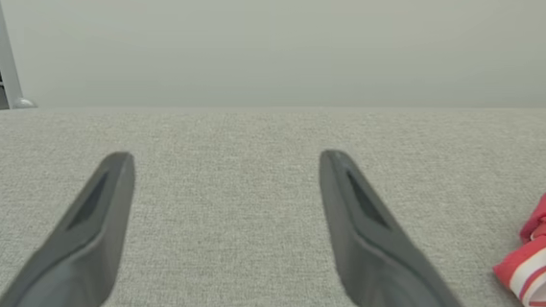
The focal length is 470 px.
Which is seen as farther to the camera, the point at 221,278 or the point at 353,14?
the point at 353,14

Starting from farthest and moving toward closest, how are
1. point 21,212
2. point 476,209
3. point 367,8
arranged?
point 367,8, point 476,209, point 21,212

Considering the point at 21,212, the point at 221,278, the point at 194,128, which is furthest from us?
the point at 194,128

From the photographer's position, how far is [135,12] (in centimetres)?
64.4

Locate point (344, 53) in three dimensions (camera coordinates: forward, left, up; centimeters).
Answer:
(68.0, -10.1, 14.4)

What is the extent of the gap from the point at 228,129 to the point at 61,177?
15.4 centimetres

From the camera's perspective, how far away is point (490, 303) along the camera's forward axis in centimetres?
27.0

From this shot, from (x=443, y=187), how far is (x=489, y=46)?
40.2cm

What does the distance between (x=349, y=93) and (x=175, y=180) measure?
1.400 feet

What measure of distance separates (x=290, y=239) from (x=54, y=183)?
0.594 ft

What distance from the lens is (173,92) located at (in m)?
0.714

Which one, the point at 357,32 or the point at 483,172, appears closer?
the point at 483,172

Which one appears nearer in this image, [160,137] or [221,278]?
[221,278]

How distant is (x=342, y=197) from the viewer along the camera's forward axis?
93 mm

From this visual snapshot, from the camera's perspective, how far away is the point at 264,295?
0.263 meters

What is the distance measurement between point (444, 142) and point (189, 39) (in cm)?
39.5

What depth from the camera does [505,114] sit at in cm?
49.0

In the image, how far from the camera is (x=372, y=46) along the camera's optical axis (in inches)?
26.55

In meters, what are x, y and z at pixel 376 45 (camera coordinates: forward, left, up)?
(0.674, -0.143, 0.152)

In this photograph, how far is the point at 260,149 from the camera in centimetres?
39.4

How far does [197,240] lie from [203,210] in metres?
0.029

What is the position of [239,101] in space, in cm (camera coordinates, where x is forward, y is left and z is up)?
(72.1, 5.3, 8.2)

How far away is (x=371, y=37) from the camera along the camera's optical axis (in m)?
0.668
